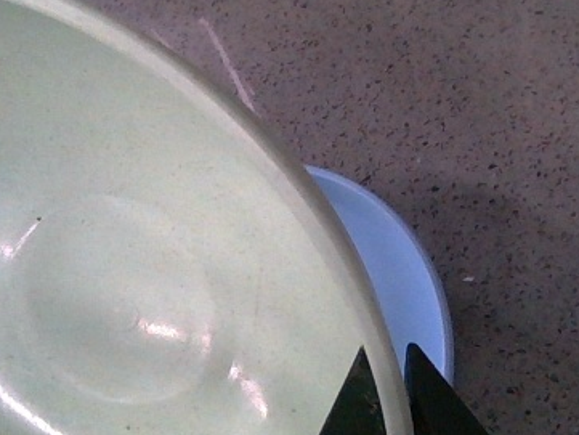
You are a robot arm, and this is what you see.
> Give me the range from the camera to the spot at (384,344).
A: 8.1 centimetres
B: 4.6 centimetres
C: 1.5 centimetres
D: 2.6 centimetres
A
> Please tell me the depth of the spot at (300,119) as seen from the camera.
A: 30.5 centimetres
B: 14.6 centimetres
A
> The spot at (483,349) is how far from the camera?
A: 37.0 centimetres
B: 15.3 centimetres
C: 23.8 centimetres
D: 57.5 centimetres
C
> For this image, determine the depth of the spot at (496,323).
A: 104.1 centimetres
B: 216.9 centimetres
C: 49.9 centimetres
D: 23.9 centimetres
D
